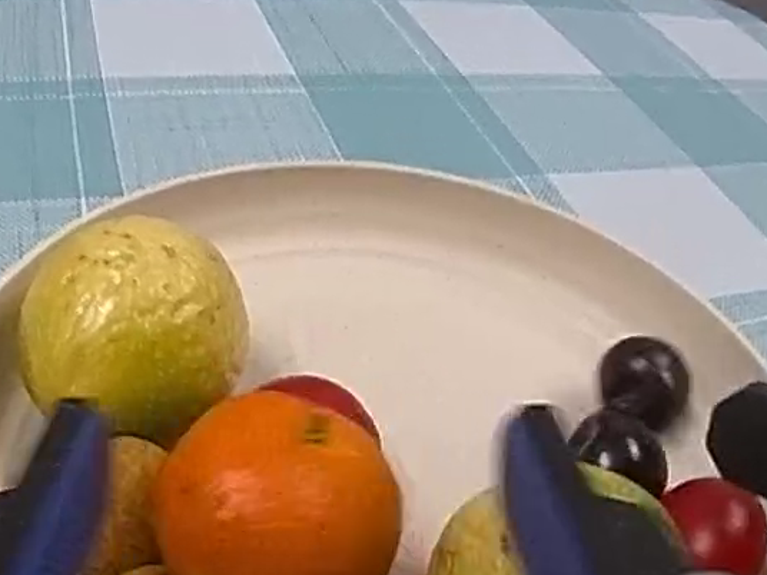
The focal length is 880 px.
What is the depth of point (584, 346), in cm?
22.8
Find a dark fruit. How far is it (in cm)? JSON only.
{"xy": [641, 376], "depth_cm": 20.3}
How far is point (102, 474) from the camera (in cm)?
10.9
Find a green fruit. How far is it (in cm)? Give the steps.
Position in the image: (132, 318)
Edge pixels: (25, 294), (247, 356)
Size in the image = sqrt((247 - 25)^2 + (356 - 294)^2) = 230 px
True size: about 4.6 cm
Distance = focal length * true size / size in the image = 880 * 4.6 / 230 = 17.6 cm
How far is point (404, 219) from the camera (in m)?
0.25
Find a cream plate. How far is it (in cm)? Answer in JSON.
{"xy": [458, 305], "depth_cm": 23.6}
